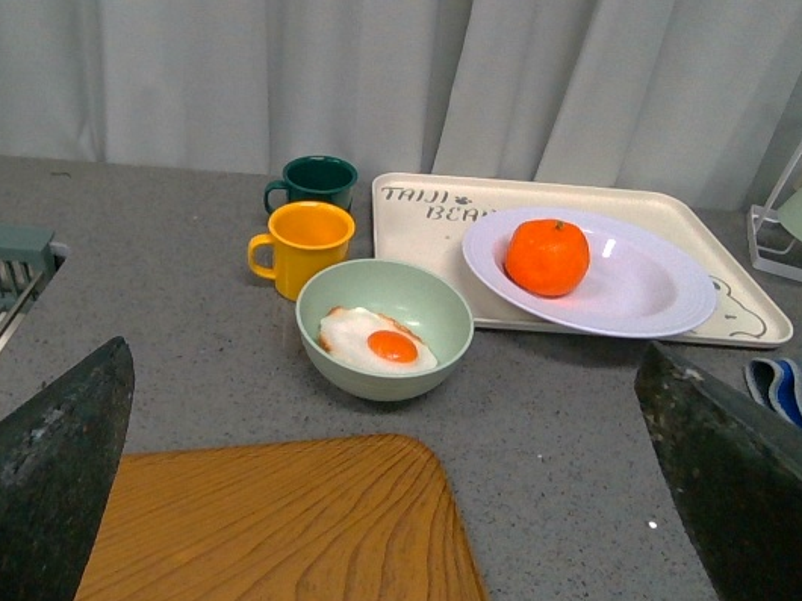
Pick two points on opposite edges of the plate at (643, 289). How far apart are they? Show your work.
Real size ≈ 22.6 cm
Edges: (464, 241), (715, 304)
Size in pixels = sqrt((715 - 464)^2 + (304 - 241)^2) = 259 px
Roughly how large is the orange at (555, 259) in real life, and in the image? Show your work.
Real size ≈ 7.1 cm
Edges: (509, 244), (586, 269)
Size in pixels = sqrt((586 - 509)^2 + (269 - 244)^2) = 81 px
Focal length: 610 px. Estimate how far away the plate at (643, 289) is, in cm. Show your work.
Distance from the camera = focal length * real size / size in pixels = 610 * 22.6 / 259 = 53.2 cm
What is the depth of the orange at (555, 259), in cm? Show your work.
Distance from the camera = focal length * real size / size in pixels = 610 * 7.1 / 81 = 53.5 cm
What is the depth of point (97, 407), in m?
0.08
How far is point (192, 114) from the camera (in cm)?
72.1
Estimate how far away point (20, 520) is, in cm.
6.9
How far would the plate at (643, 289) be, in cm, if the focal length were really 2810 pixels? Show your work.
Distance from the camera = focal length * real size / size in pixels = 2810 * 22.6 / 259 = 245.2 cm
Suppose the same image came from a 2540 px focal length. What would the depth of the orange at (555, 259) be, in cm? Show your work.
Distance from the camera = focal length * real size / size in pixels = 2540 * 7.1 / 81 = 222.6 cm
